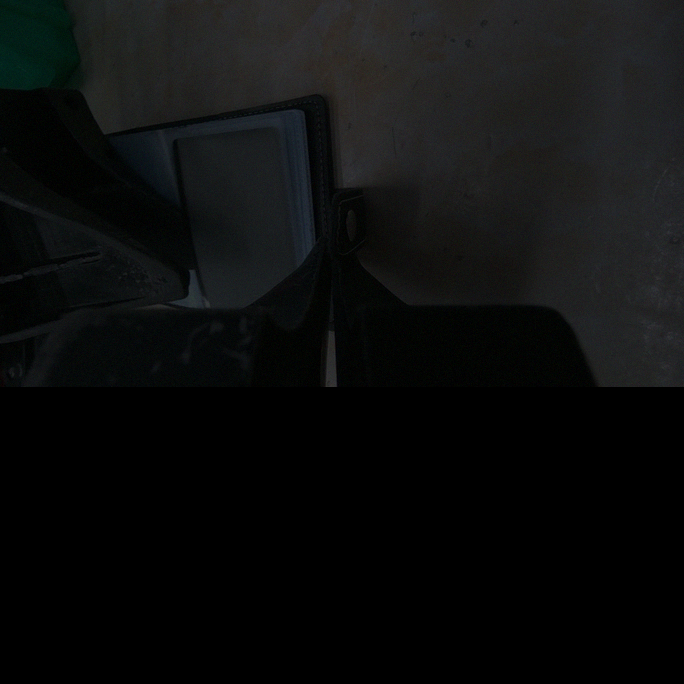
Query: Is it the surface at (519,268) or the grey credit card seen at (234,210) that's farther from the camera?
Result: grey credit card seen at (234,210)
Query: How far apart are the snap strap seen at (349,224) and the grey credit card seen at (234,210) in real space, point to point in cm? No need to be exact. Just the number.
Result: 7
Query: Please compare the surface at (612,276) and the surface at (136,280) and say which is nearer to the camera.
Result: surface at (612,276)
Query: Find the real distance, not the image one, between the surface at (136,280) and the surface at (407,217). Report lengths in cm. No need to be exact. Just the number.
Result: 11
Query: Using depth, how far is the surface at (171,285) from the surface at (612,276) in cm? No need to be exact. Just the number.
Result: 15
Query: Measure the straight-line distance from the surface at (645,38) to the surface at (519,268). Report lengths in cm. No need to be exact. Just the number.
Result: 8
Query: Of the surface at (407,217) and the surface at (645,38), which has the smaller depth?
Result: surface at (645,38)
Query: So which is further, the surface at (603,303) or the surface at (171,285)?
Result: surface at (171,285)
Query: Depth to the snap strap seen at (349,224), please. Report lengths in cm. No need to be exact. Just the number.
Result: 13
